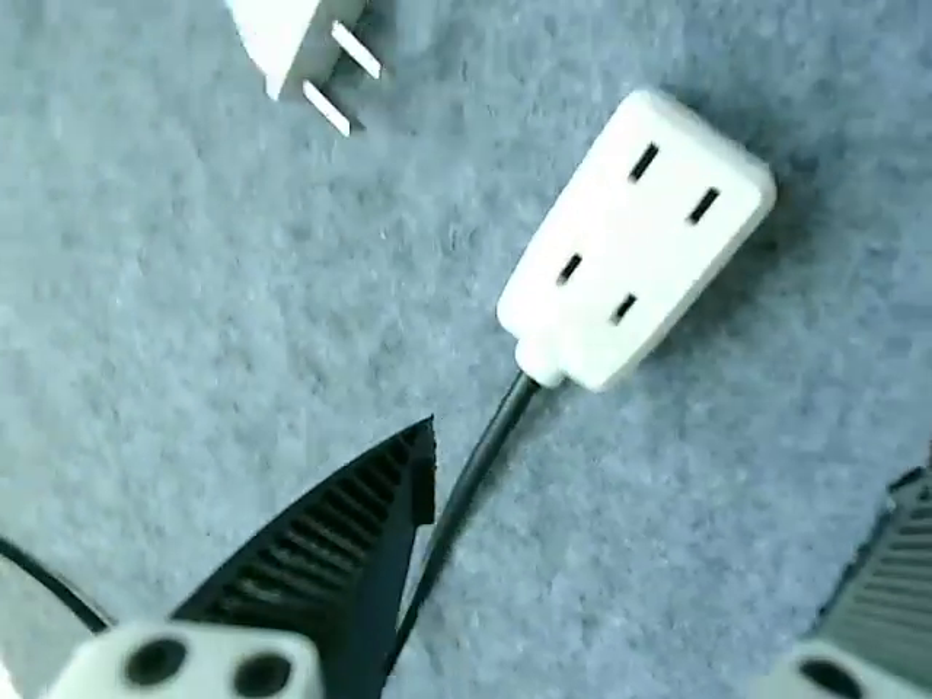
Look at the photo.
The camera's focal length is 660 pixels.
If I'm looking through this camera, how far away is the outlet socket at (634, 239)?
11.4 centimetres

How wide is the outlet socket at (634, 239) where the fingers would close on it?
3.0 centimetres

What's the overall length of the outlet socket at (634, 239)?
5.7 centimetres

